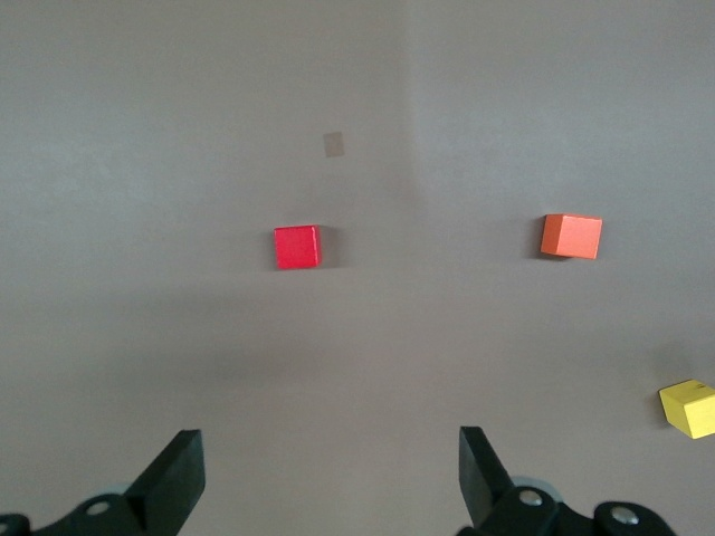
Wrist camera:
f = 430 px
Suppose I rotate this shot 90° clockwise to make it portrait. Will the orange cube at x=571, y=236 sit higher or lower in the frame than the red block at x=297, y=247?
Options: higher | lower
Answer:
lower
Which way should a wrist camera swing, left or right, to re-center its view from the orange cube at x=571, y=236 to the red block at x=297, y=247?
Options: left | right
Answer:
left
